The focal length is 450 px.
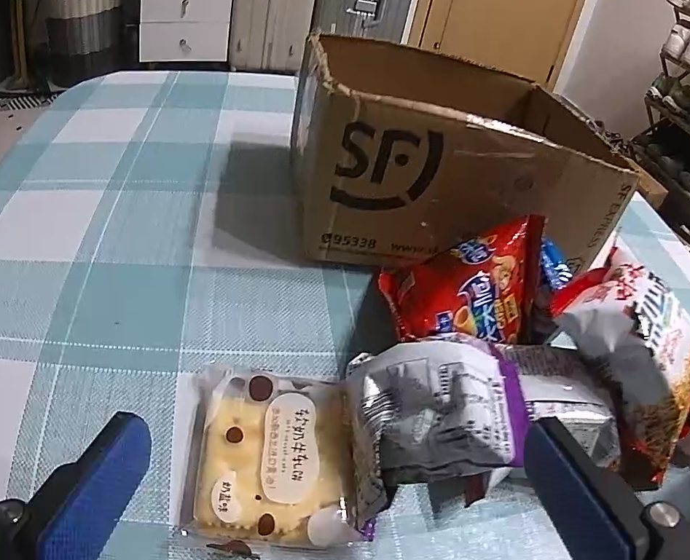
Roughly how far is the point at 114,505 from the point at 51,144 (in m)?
0.458

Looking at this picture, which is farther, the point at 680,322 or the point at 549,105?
the point at 549,105

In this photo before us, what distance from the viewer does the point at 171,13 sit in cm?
170.3

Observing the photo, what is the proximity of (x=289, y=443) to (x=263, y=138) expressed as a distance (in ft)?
1.165

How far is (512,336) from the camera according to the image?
26.9cm

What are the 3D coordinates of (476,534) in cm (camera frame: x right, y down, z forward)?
(7.1, 13.6, 20.5)

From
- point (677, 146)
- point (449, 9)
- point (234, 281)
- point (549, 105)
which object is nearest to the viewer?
point (234, 281)

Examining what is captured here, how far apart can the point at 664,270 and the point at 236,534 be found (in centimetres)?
53.4

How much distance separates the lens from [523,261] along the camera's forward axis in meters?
0.262

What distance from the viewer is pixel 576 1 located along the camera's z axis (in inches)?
92.26

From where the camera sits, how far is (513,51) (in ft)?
8.633

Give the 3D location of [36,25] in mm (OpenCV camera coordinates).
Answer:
(-1580, -1326, 1620)

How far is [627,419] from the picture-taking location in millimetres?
208

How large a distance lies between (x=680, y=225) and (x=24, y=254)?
2338 mm

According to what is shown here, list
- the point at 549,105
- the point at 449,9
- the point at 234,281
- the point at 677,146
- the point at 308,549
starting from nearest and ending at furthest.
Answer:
the point at 308,549
the point at 234,281
the point at 549,105
the point at 677,146
the point at 449,9

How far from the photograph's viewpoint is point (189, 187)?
37.7 cm

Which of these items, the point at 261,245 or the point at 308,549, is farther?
the point at 261,245

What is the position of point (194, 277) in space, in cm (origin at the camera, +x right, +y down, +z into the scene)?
(-10.5, -0.2, 30.1)

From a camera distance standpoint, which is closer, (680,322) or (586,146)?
(680,322)

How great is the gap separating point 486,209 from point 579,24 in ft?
10.367

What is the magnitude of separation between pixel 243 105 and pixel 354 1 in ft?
5.653

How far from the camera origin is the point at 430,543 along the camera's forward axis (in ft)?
0.653

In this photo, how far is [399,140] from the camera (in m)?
0.262
